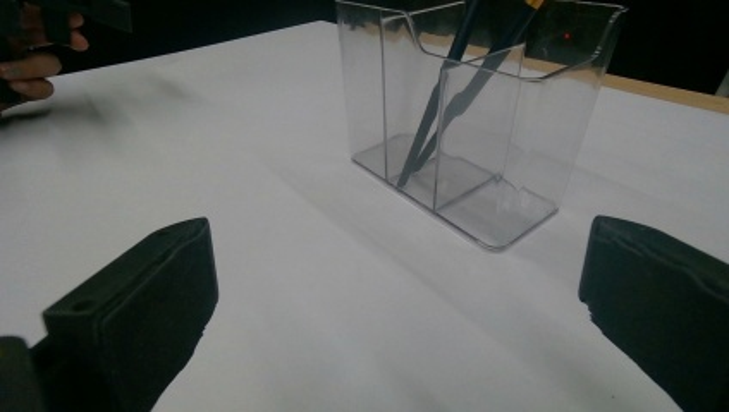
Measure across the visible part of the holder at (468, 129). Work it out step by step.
Actual span ~ 13.5 cm
Opposite edges: (348, 125), (587, 125)
Span in pixels = 587 - 348 = 239 px
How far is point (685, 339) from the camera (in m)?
0.06
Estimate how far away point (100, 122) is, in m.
0.34
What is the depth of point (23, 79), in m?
0.33
